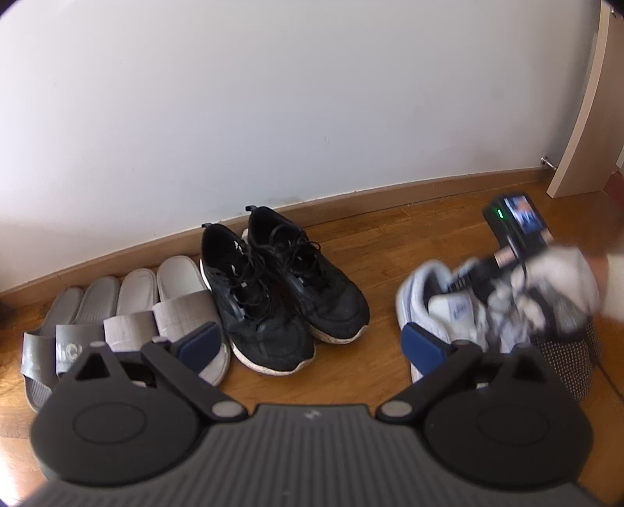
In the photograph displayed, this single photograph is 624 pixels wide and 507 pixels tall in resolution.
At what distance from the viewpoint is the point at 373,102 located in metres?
0.433

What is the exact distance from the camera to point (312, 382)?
361 mm

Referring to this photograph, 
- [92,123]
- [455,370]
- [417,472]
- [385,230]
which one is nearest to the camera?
[417,472]

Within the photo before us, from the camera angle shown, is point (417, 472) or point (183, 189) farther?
point (183, 189)

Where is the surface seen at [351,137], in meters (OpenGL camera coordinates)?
(0.058, 0.208, -0.471)

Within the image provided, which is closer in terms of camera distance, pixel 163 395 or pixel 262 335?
pixel 163 395

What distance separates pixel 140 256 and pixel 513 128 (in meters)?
0.923

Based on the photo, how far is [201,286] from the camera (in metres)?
0.434

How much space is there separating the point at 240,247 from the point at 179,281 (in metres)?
0.134

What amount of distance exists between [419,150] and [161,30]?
51.2 centimetres

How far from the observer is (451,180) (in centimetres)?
64.5

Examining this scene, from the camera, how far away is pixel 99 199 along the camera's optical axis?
1.165ft

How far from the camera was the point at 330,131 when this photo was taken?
17.66 inches

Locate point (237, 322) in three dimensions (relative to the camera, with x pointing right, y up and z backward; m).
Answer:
(-0.104, -0.084, -0.367)

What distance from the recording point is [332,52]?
1.130ft

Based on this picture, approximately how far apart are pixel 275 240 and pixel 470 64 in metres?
0.504

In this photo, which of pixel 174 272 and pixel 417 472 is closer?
pixel 417 472

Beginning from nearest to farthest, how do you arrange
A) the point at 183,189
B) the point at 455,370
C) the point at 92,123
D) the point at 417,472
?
1. the point at 417,472
2. the point at 455,370
3. the point at 92,123
4. the point at 183,189

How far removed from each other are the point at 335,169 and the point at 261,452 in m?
0.506

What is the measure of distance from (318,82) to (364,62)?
0.082 meters

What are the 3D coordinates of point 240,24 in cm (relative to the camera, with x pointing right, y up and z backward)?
(-9.7, 29.4, -27.0)

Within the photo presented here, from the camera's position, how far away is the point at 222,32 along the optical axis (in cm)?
27.0

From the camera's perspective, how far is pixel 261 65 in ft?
1.073
